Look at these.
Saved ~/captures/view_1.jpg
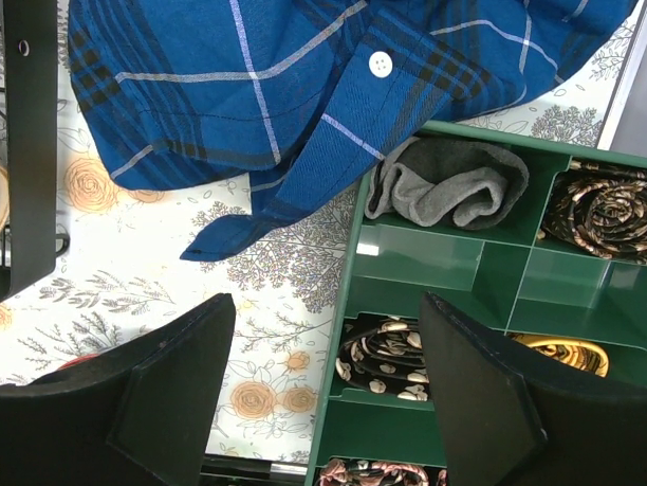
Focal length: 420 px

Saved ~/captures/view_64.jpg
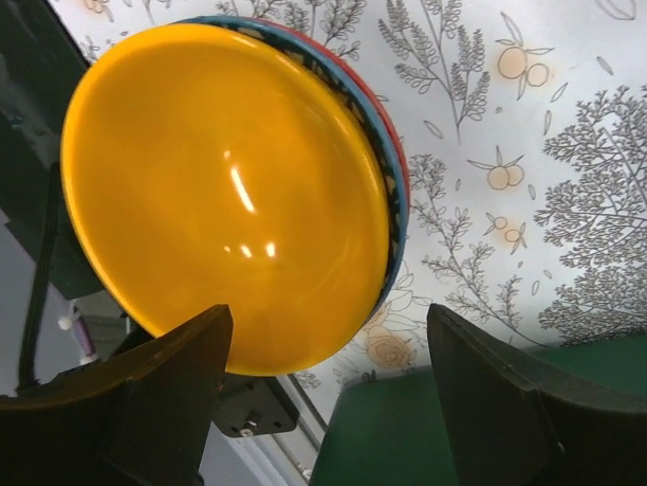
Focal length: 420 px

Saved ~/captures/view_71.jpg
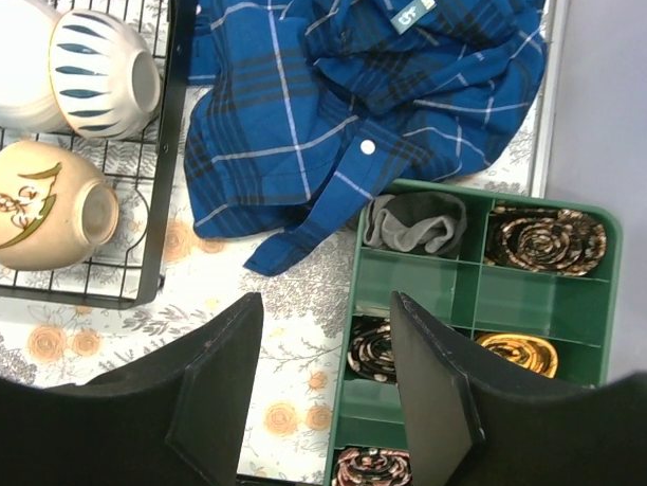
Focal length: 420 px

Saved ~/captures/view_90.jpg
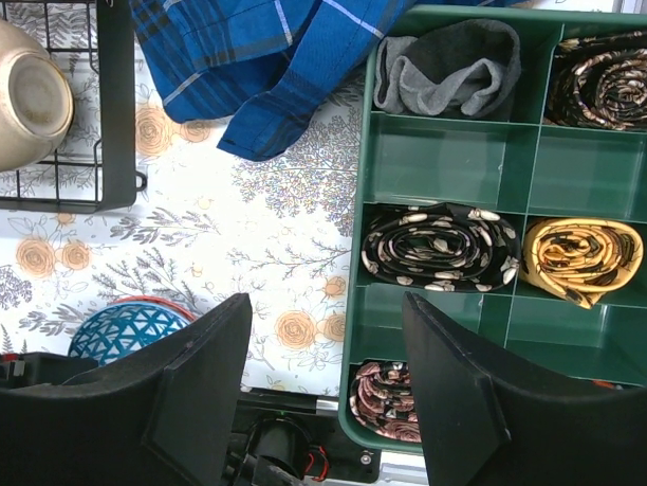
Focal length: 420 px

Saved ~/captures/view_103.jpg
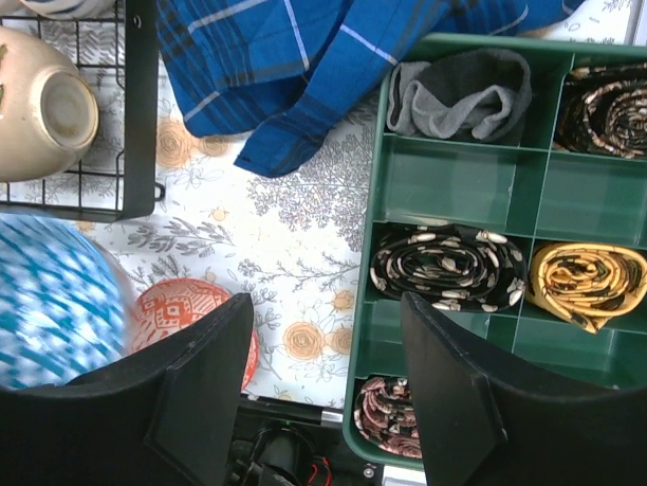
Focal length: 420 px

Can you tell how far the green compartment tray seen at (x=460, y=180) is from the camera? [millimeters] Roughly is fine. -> The green compartment tray seen at (x=460, y=180) sits about 349 mm away.
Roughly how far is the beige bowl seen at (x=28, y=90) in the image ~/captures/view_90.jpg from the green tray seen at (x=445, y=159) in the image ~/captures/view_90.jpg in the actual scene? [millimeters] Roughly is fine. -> I get 313 mm.
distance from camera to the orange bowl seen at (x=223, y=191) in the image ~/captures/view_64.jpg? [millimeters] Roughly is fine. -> 165 mm.
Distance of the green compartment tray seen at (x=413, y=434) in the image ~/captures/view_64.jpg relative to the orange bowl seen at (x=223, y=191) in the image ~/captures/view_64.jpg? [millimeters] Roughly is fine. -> I'd say 151 mm.
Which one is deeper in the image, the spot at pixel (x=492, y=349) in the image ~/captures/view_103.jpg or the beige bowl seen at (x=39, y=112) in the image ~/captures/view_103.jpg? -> The beige bowl seen at (x=39, y=112) in the image ~/captures/view_103.jpg is farther.
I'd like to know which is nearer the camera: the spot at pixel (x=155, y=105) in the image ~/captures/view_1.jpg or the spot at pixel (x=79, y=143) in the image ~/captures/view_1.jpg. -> That would be the spot at pixel (x=155, y=105) in the image ~/captures/view_1.jpg.
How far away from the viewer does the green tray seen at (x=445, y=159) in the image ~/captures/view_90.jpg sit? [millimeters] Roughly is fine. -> I'd estimate 343 mm.
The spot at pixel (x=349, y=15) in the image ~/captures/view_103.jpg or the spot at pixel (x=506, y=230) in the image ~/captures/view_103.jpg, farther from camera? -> The spot at pixel (x=506, y=230) in the image ~/captures/view_103.jpg is the more distant one.
